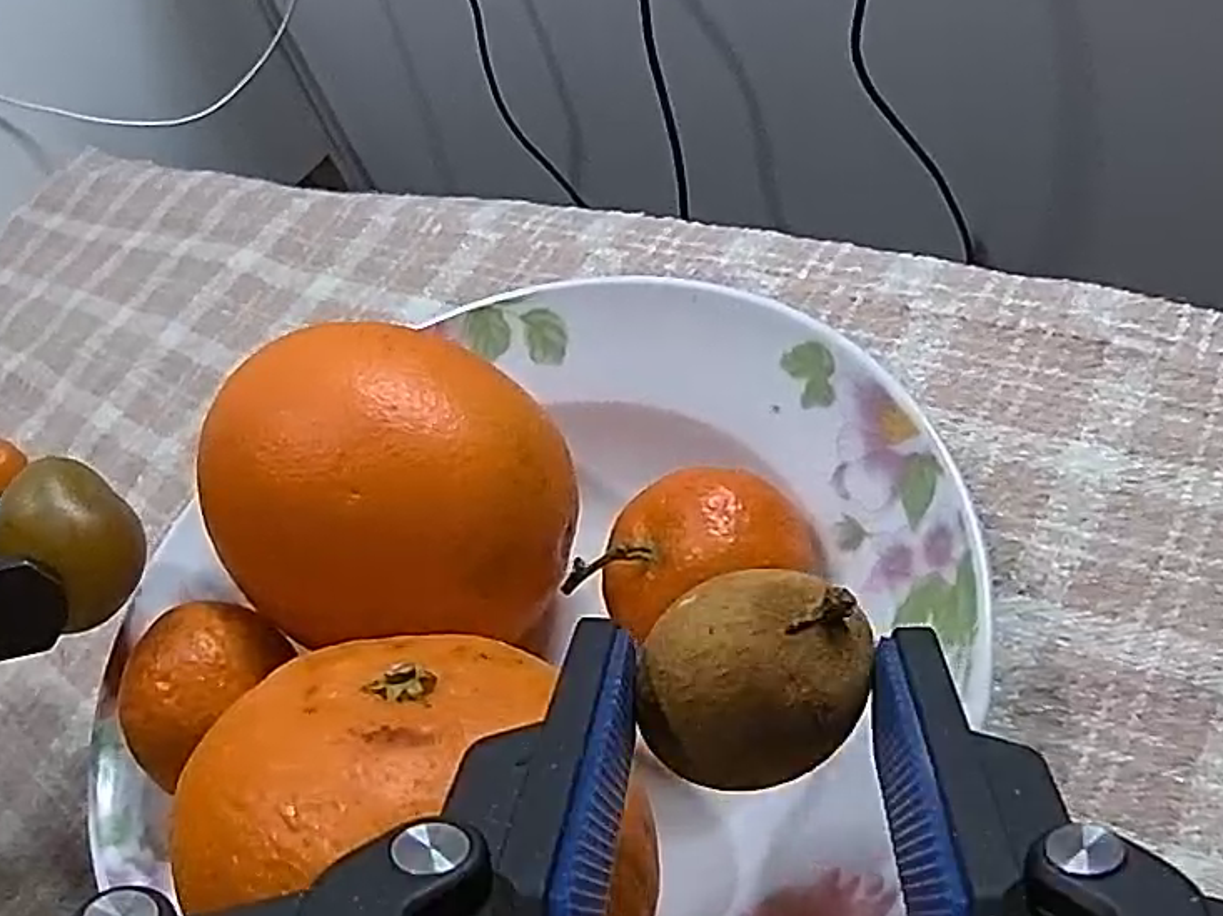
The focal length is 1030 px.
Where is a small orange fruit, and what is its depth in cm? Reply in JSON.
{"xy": [202, 654], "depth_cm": 15.9}
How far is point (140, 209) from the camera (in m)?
0.405
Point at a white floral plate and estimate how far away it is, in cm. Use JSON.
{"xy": [656, 376], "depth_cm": 21.7}
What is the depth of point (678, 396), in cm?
21.4
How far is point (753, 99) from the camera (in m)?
0.480
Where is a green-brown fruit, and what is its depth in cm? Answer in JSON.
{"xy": [758, 669], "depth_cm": 11.4}
